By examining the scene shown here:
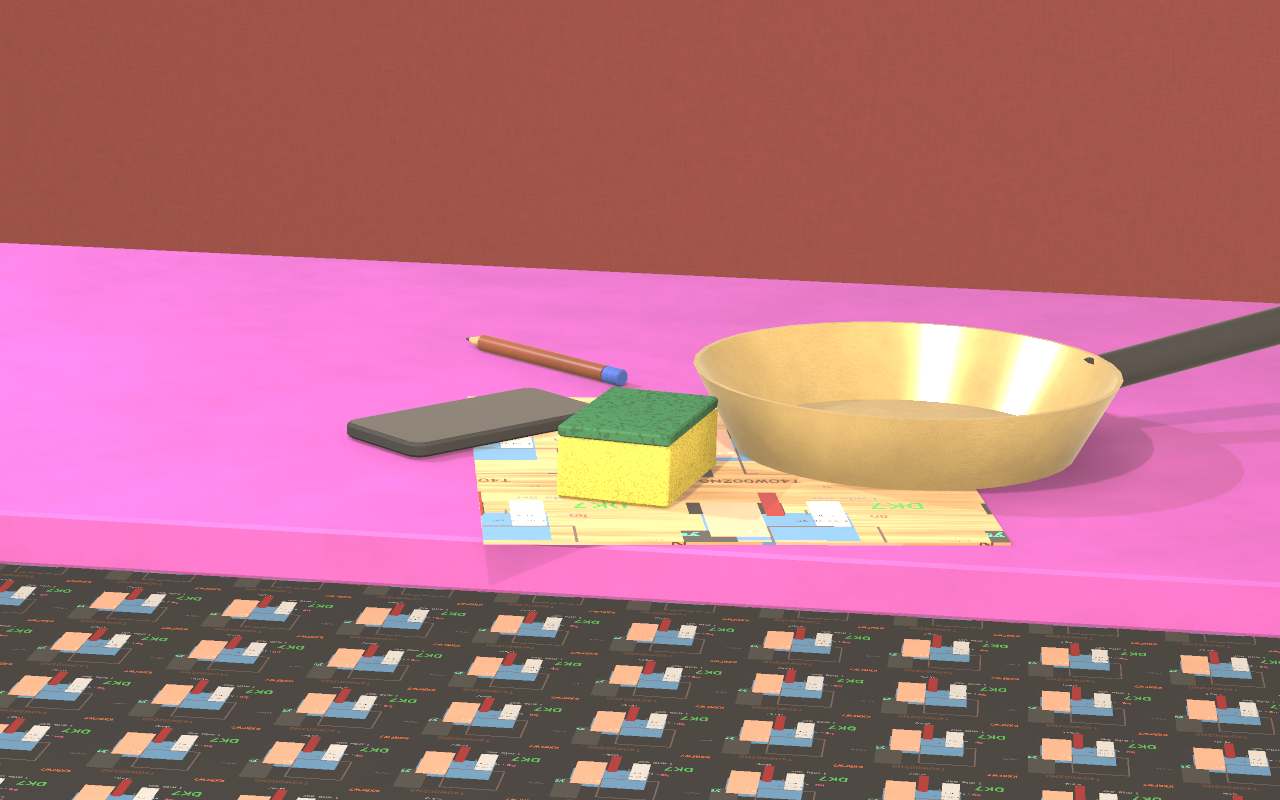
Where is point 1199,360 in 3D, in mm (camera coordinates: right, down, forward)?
(323, -23, 1898)

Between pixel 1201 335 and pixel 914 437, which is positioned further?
pixel 1201 335

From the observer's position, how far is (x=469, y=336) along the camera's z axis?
82.88 inches

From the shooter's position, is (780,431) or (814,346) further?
(814,346)

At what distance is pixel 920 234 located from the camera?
4.576 meters

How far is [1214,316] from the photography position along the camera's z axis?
2.220 meters

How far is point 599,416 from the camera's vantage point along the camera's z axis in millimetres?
1740

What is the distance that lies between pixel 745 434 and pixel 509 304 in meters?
0.436

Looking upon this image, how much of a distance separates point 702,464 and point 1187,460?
0.283 metres

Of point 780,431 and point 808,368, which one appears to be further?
point 808,368

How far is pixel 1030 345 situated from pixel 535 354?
1.015ft

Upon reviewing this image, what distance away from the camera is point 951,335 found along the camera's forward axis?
1950 millimetres

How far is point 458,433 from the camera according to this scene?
5.981 ft

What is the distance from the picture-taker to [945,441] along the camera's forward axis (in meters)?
1.738

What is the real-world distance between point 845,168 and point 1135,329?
2441mm

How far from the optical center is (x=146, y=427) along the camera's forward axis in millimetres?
1859

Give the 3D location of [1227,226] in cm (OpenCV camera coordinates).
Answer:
(78.6, -23.2, 440.2)
